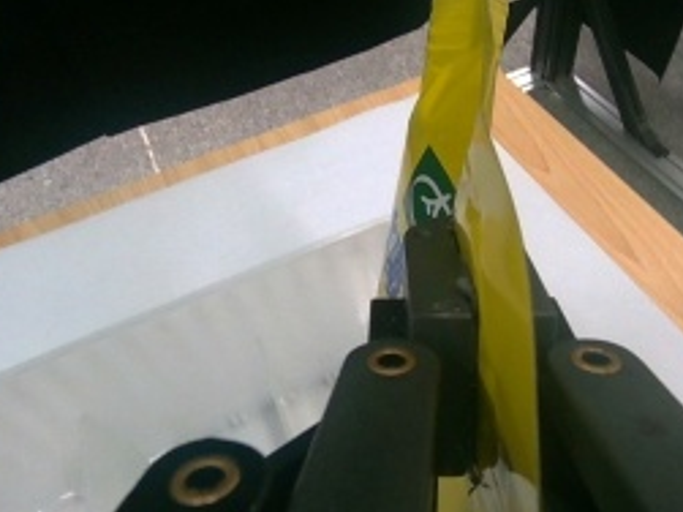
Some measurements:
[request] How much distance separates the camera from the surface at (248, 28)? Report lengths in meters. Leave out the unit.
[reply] 1.22
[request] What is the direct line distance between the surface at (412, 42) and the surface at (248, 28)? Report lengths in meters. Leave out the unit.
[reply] 0.50
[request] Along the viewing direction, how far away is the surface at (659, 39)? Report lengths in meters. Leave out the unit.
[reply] 1.18
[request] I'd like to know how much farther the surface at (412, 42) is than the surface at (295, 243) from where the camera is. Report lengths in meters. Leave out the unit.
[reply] 1.15
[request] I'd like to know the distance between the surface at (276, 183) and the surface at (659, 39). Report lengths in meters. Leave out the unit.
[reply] 1.13
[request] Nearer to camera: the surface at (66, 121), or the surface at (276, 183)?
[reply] surface at (276, 183)
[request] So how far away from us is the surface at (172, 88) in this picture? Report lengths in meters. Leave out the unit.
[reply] 1.26
